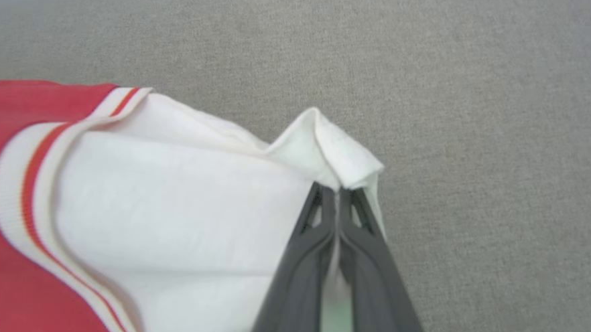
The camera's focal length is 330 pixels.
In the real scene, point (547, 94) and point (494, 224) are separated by 5 inches, point to point.
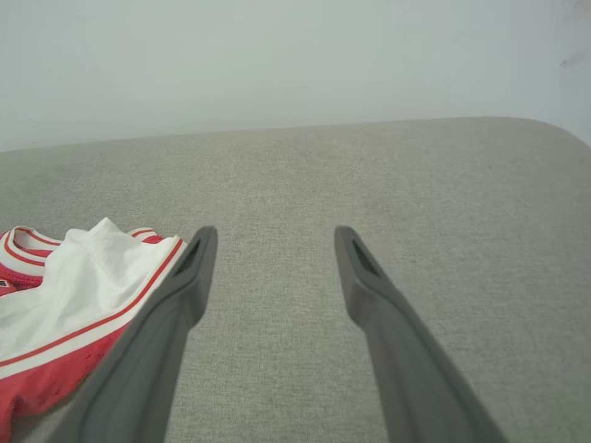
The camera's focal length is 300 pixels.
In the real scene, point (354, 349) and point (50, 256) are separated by 10 inches, point to point.
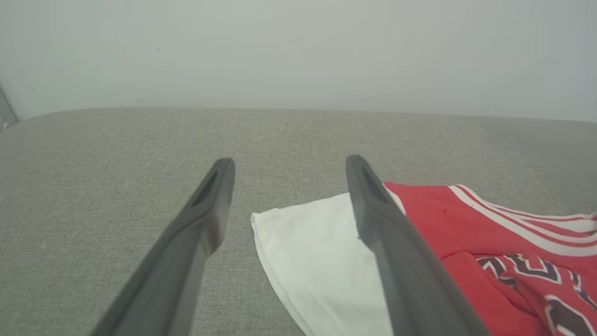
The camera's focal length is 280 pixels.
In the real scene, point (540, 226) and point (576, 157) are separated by 8 inches, point to point.
